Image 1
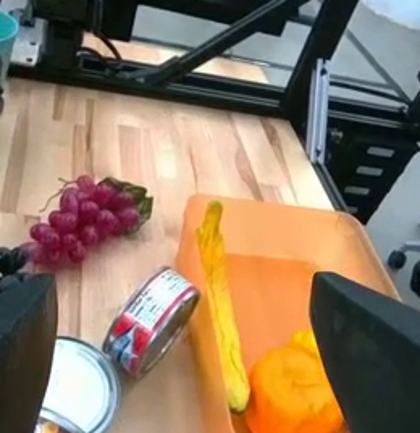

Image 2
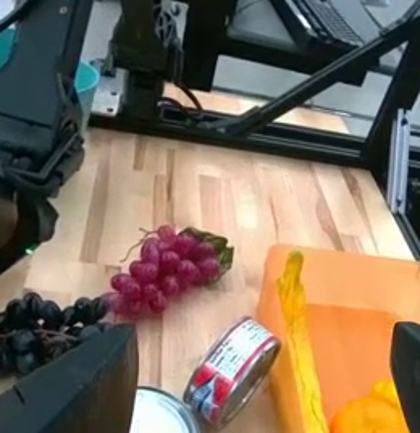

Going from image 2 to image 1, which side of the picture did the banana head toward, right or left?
left
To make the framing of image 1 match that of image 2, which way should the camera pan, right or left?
left
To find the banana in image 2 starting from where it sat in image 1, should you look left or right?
right
